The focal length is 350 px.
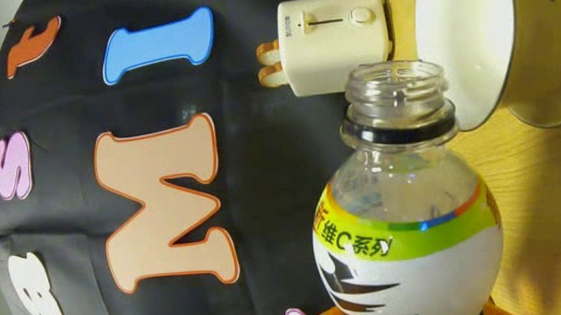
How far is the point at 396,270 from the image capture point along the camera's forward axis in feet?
0.244

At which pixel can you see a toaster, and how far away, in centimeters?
(330,41), 41.8 centimeters

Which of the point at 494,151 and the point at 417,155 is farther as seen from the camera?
the point at 494,151

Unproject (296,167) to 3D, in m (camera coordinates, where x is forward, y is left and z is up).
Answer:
(0.646, -0.030, -0.020)

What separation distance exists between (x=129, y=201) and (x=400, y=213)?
664 millimetres

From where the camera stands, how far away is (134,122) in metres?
0.686

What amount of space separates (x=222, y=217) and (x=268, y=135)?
0.193 meters

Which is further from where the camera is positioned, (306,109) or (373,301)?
(306,109)

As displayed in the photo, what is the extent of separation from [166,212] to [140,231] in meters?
0.074

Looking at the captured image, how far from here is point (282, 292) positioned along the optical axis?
0.595 metres

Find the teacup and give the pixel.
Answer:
(498, 24)

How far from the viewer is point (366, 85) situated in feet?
0.257

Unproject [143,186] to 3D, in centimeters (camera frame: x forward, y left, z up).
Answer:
(64.8, 27.9, -5.9)

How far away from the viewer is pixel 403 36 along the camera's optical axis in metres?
0.366

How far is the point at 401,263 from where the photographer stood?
0.074 metres

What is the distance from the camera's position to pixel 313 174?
64.2 cm

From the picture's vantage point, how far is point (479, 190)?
0.078 meters

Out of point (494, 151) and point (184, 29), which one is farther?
point (184, 29)

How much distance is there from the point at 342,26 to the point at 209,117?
0.353 metres

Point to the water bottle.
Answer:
(407, 245)
